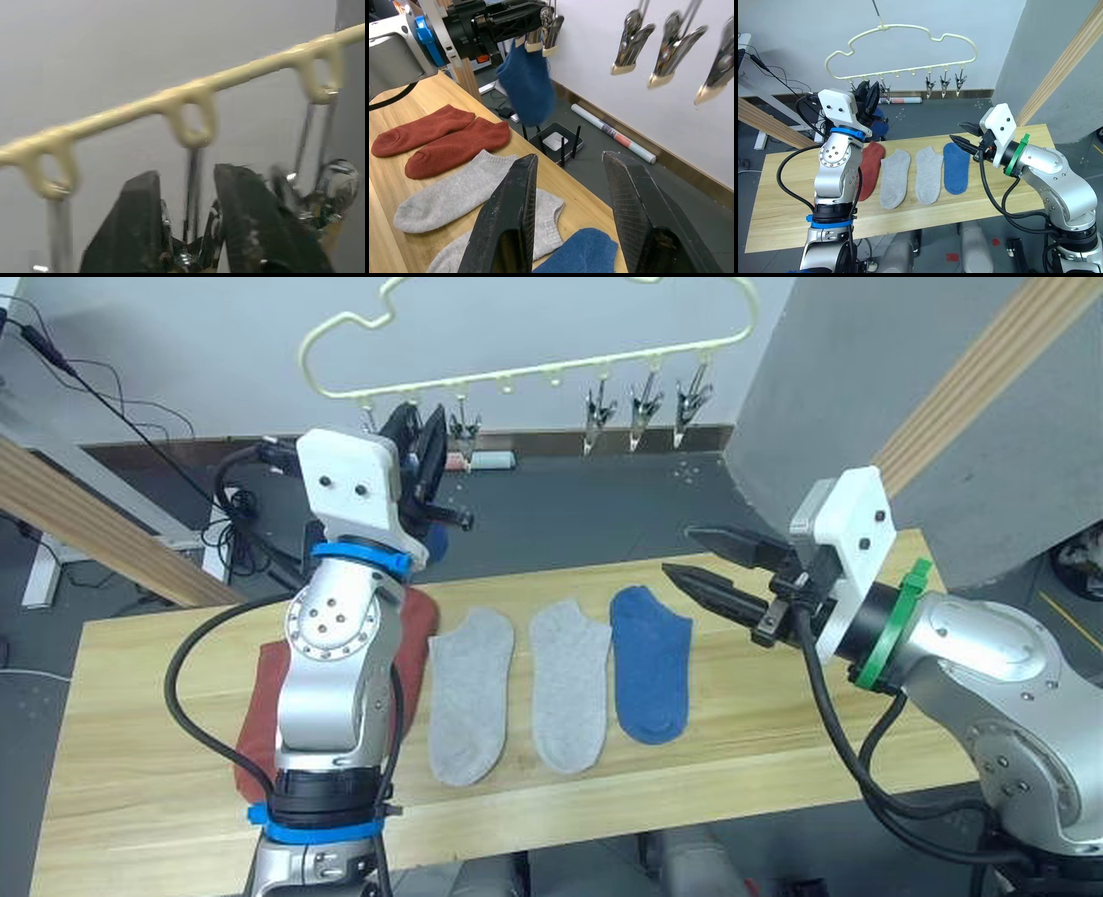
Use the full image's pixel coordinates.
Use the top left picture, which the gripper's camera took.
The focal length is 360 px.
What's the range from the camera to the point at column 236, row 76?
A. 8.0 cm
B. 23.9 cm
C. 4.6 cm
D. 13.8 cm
D
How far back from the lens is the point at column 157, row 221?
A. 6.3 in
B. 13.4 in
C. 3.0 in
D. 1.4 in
C
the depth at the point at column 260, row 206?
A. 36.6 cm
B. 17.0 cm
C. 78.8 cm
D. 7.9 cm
D
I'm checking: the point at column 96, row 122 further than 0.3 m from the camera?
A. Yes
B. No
B
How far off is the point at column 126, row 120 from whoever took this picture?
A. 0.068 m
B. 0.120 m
B
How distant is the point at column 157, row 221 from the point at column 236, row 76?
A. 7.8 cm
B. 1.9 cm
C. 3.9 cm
A
